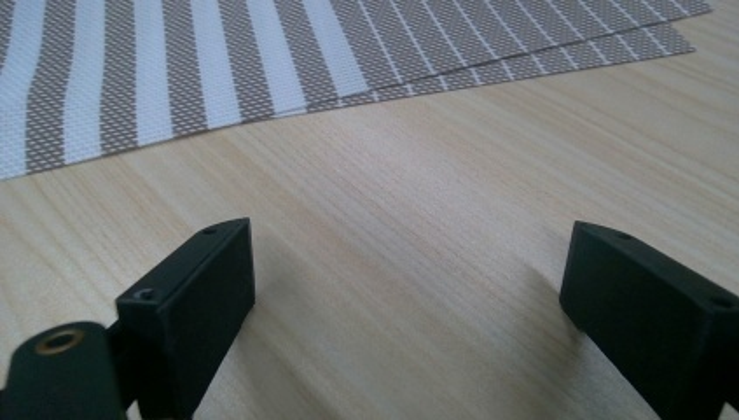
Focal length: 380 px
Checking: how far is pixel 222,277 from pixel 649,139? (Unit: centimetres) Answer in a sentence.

It's about 14.0 cm.

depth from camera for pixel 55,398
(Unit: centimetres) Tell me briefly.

Maybe 4.5 cm.

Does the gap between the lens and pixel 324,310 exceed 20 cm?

No

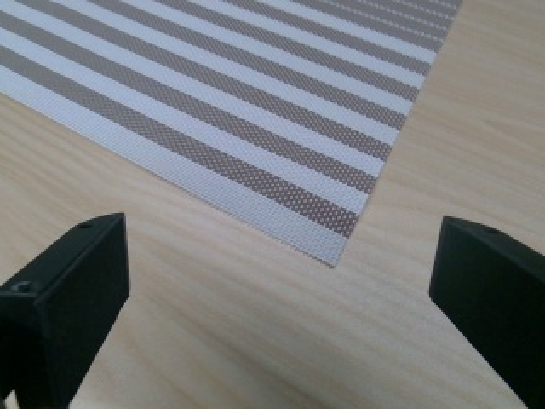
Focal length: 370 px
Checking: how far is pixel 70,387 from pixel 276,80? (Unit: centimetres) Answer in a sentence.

It's about 17.4 cm.

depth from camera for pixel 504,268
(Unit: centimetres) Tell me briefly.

Maybe 7.7 cm.

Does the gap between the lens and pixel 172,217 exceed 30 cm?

No

